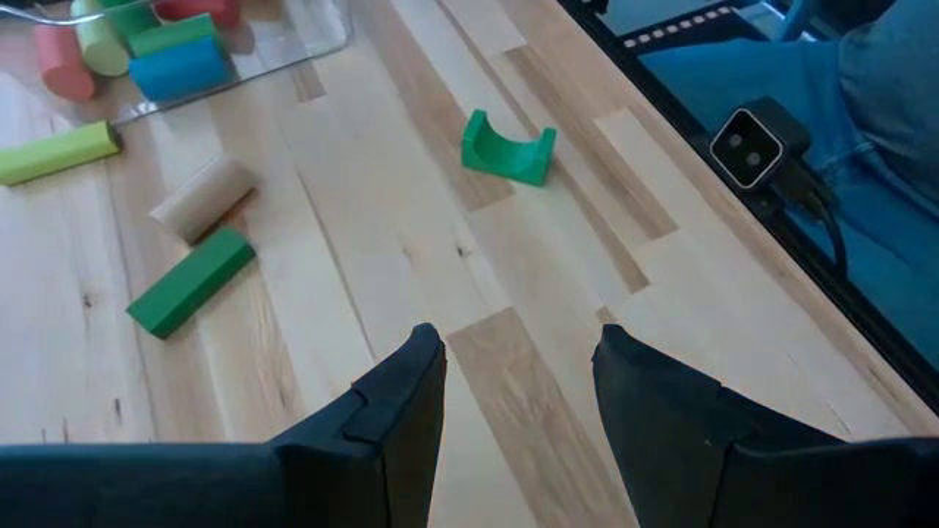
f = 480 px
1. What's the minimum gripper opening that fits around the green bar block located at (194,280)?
2.7 cm
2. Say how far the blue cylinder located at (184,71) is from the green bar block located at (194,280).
17.4 cm
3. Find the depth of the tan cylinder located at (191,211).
29.4 cm
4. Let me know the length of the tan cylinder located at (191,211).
6.0 cm
